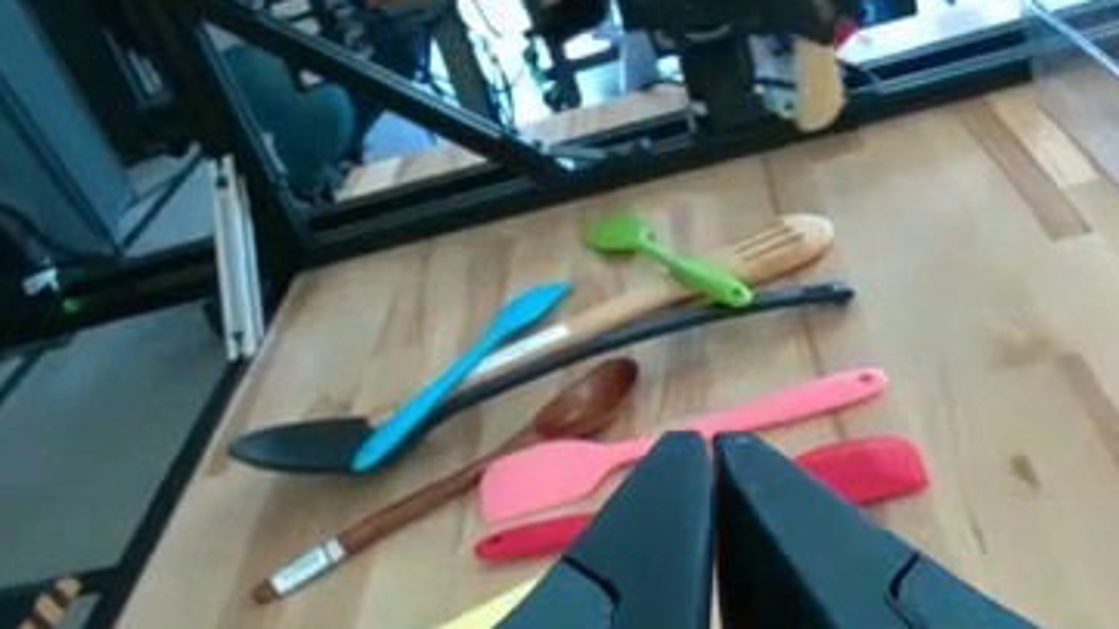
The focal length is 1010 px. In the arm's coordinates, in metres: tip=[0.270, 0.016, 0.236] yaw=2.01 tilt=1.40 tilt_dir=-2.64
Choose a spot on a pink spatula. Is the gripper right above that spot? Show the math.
Pink spatula: pixel (544, 475)
Where the gripper would land: below the picture
Error right in the picture ≈ -0.132 m
Error up in the picture ≈ 0.305 m
Picture right, in the arm's axes = (cos(yaw), sin(yaw)) = (cos(2.01), sin(2.01)) = (-0.425, 0.905)
Picture up, in the arm's axes = (-sin(yaw), cos(yaw)) = (-0.905, -0.425)
Move = error right × picture right + error up × picture up = -0.132 × (-0.425, 0.905) + 0.305 × (-0.905, -0.425) = (-0.220, -0.249) m
Goal = tip + move = (0.270, 0.016) + (-0.220, -0.249) = (0.050, -0.233) m
Distance to move = √((-0.220)² + (-0.249)²) = 0.332 m
Lined up (within 0.02 m)? 0.332 ≥ 0.02, so no
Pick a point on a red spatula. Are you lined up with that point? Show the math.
Red spatula: pixel (866, 469)
Where the gripper would land: below the picture
Error right in the picture ≈ 0.020 m
Error up in the picture ≈ 0.262 m
Picture right, in the arm's axes = (cos(yaw), sin(yaw)) = (cos(2.01), sin(2.01)) = (-0.425, 0.905)
Picture up, in the arm's axes = (-sin(yaw), cos(yaw)) = (-0.905, -0.425)
Move = error right × picture right + error up × picture up = 0.020 × (-0.425, 0.905) + 0.262 × (-0.905, -0.425) = (-0.246, -0.093) m
Goal = tip + move = (0.270, 0.016) + (-0.246, -0.093) = (0.024, -0.077) m
Distance to move = √((-0.246)² + (-0.093)²) = 0.263 m
Lined up (within 0.02 m)? 0.263 ≥ 0.02, so no
